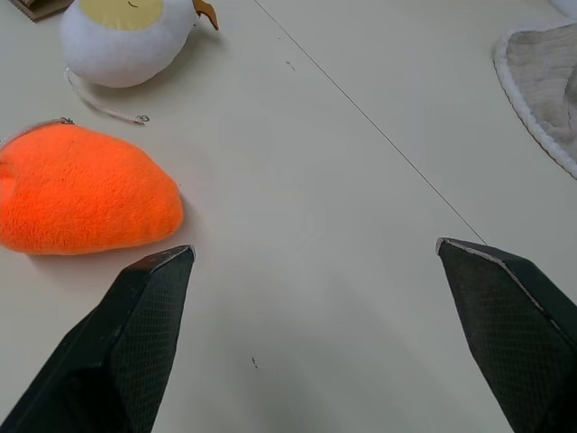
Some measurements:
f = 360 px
Comparing how far point 473,254 and point 389,396 are from the camera, the nearer is point 473,254.
Comparing how far point 64,98 and point 169,298 are from the camera, the nearer is point 169,298.
Comparing how far point 522,112 and point 32,270 are from the camera, the nearer is point 32,270.
